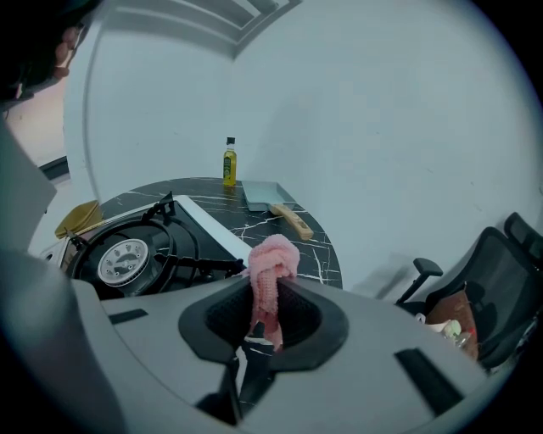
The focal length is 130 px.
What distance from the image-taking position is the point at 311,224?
38.4 centimetres

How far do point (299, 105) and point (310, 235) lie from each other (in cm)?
69.9

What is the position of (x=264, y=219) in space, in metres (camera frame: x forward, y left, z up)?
(0.365, 0.015, -0.019)

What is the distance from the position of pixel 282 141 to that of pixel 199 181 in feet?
1.66

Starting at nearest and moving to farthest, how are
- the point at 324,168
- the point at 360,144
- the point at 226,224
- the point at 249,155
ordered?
1. the point at 226,224
2. the point at 360,144
3. the point at 324,168
4. the point at 249,155

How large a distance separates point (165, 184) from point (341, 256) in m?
1.03

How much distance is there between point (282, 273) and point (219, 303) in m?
0.05

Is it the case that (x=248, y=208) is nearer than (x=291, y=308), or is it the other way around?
(x=291, y=308)

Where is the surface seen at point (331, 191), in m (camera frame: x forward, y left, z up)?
(0.631, -0.324, 0.112)

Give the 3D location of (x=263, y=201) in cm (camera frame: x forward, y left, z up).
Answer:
(38.6, 1.8, 3.6)

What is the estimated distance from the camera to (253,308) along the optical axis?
0.09 m

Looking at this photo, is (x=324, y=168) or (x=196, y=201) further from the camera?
(x=324, y=168)

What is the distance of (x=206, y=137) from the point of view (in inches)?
32.01

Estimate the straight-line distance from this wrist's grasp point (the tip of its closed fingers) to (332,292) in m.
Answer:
0.06

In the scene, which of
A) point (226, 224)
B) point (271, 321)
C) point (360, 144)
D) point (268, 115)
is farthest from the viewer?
point (268, 115)

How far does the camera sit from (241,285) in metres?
0.08

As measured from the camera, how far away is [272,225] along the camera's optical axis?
13.61 inches

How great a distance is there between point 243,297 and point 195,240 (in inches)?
3.86

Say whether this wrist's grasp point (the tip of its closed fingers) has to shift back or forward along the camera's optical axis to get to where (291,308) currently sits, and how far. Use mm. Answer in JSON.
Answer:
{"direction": "back", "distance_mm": 29}

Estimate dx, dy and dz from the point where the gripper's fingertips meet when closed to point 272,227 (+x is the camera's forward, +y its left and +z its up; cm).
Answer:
(23.3, -1.6, 1.5)

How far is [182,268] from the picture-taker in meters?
0.11

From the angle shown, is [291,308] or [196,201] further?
[196,201]

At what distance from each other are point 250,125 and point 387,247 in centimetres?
110.5

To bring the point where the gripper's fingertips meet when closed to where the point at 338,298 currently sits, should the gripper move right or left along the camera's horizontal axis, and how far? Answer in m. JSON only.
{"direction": "right", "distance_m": 0.047}

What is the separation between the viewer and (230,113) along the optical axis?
0.80 meters

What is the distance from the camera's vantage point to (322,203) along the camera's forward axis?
67.6 cm

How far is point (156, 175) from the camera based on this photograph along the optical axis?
2.111 ft
